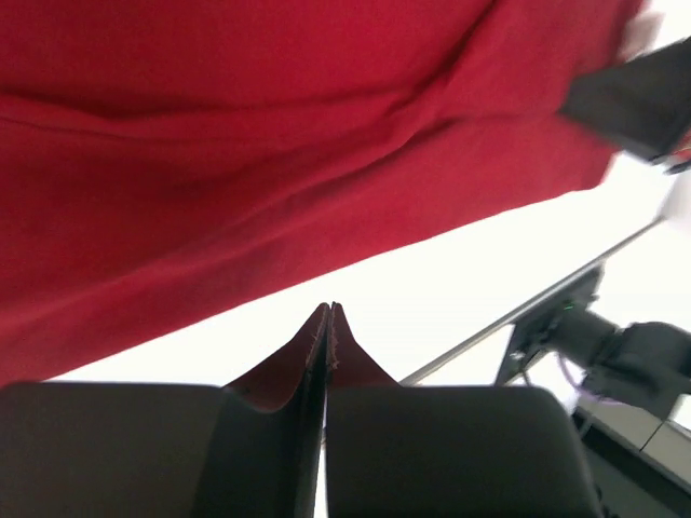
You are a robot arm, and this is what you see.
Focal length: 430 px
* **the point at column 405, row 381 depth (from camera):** 35.3 cm.
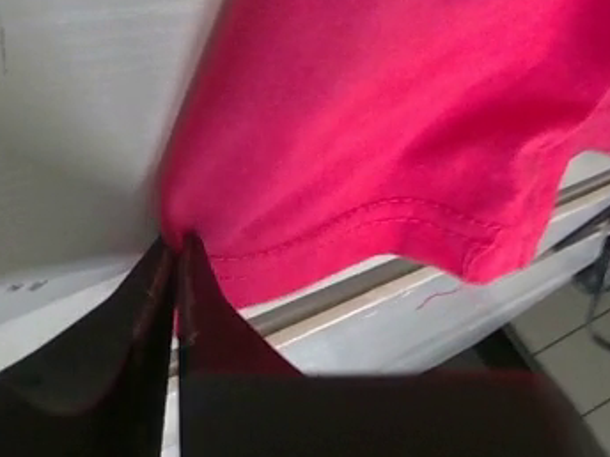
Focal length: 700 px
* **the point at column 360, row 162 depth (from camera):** 16.0 cm.
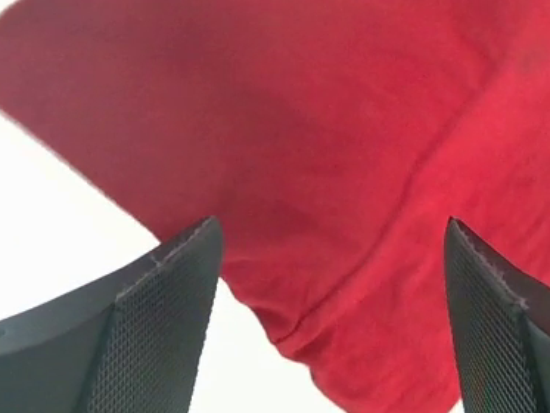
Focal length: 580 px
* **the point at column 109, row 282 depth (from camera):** 10.4 cm.
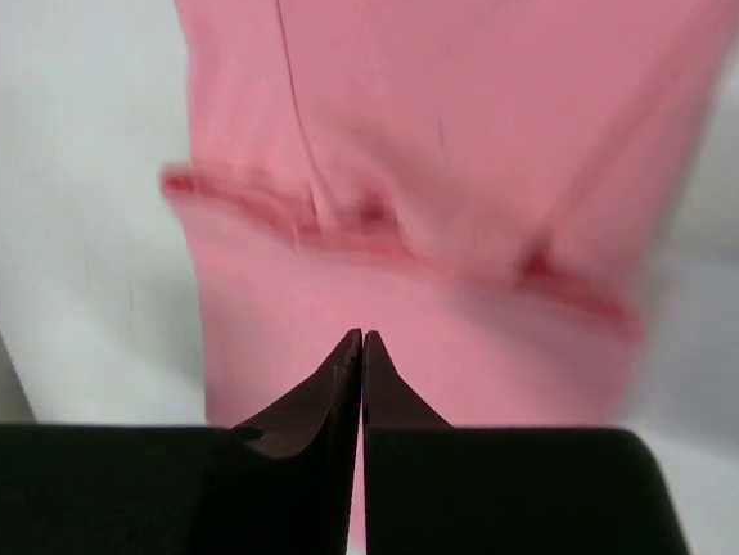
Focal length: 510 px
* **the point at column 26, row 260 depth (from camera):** 45.4 cm.
